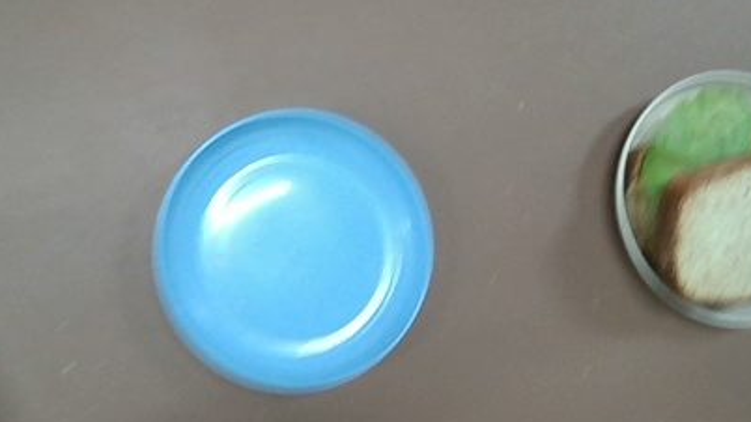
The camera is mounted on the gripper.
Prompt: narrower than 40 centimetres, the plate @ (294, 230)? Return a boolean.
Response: true

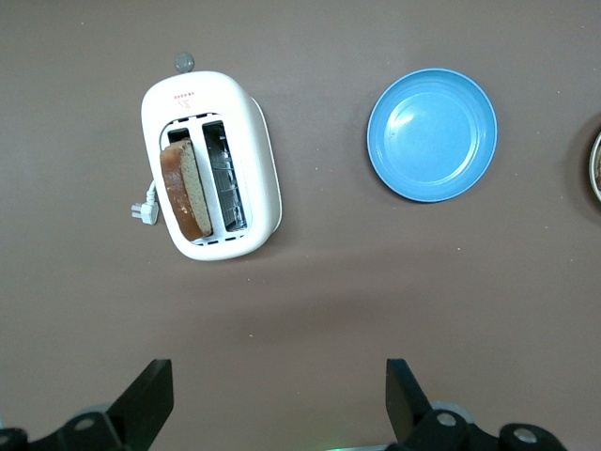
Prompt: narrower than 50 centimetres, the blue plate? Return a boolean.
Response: true

